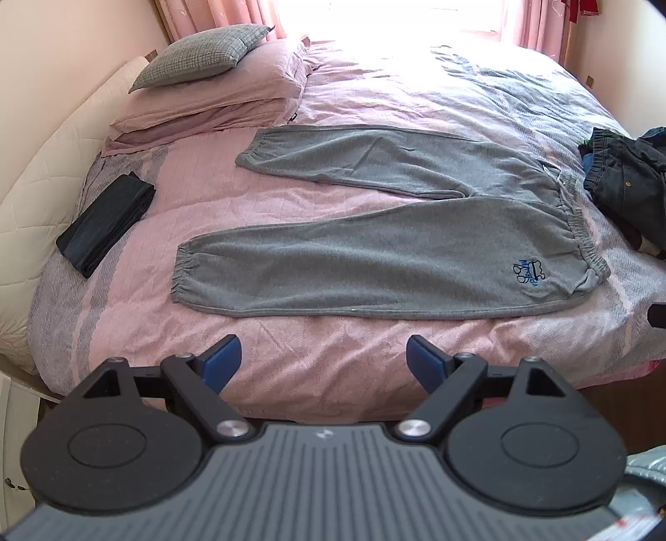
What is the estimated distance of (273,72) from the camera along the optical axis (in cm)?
77.4

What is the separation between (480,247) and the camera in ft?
1.662

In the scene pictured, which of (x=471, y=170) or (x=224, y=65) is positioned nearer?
(x=471, y=170)

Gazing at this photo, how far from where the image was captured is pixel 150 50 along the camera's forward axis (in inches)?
53.36

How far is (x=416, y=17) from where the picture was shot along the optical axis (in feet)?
5.086

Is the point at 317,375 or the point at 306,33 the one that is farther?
the point at 306,33

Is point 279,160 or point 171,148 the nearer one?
point 279,160

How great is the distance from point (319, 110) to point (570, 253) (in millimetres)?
781

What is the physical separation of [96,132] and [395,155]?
1109 millimetres

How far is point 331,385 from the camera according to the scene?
0.432 meters

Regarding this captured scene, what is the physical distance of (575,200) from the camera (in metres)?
0.538

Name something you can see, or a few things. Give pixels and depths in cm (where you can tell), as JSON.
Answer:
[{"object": "folded dark garment", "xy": [106, 225], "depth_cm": 68.9}, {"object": "cream headboard", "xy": [38, 174]}]

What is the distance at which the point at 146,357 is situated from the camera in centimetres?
48.6

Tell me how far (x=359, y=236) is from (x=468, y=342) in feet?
0.874

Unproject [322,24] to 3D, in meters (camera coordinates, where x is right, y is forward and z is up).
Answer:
(-0.016, 1.481, 1.478)

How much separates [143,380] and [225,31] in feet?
3.666

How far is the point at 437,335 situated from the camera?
0.436 meters

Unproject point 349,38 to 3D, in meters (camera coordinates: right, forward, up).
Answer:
(0.115, 1.200, 1.090)
